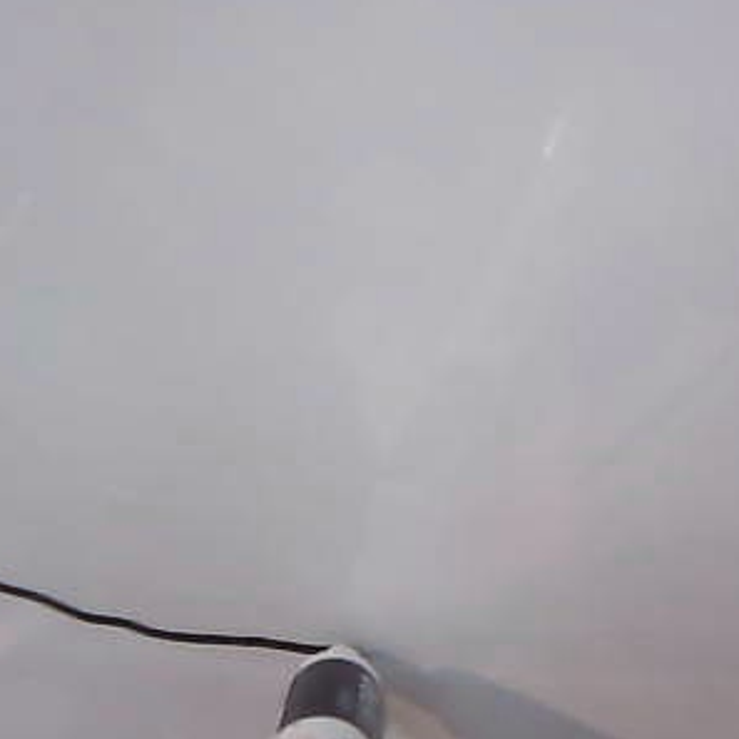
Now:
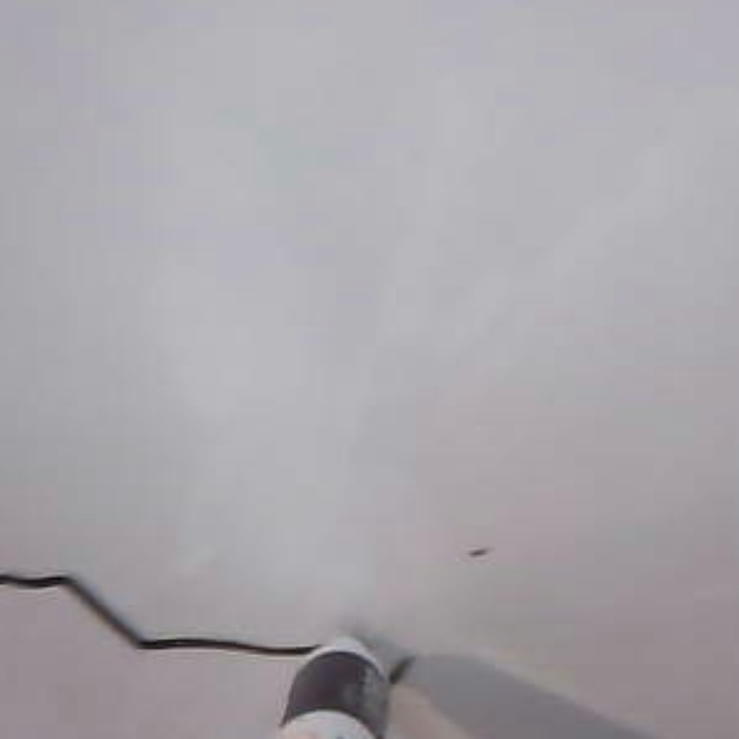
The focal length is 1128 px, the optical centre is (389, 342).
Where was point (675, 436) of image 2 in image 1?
out of view
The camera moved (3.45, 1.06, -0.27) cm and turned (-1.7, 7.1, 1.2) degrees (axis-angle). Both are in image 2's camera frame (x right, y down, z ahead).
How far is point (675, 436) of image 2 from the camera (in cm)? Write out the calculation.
In image 1: out of view, so can't triangulate
Estimated depth: about 17.6 cm
